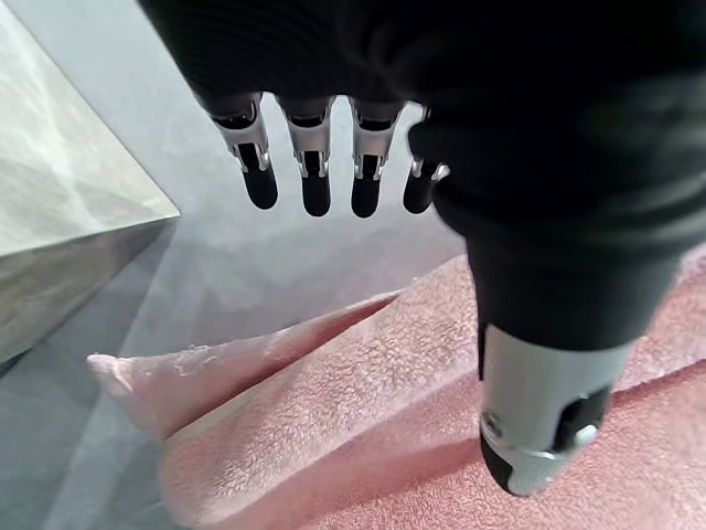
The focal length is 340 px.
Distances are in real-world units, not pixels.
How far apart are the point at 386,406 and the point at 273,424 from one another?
0.049 metres

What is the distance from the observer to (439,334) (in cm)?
12.7

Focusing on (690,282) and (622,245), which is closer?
(622,245)

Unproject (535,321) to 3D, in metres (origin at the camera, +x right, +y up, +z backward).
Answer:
(0.032, -0.007, -0.063)

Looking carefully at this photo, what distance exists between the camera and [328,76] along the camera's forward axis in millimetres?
69

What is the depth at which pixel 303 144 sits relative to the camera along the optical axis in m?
0.141

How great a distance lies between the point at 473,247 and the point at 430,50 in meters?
0.033

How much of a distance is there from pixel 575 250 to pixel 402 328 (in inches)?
3.28

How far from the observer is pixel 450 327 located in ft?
0.416

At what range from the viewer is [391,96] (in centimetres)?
7.5

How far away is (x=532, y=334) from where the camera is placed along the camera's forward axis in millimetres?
65

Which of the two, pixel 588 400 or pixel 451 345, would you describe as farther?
pixel 451 345

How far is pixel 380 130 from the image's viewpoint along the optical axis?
12.9 centimetres

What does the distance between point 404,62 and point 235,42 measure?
3.3 cm

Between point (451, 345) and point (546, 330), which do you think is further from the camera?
point (451, 345)

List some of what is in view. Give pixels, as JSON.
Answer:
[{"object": "pink towel", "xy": [332, 420]}]

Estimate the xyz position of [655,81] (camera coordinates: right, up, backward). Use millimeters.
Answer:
(35, 24, -41)

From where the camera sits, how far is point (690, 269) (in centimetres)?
12.6
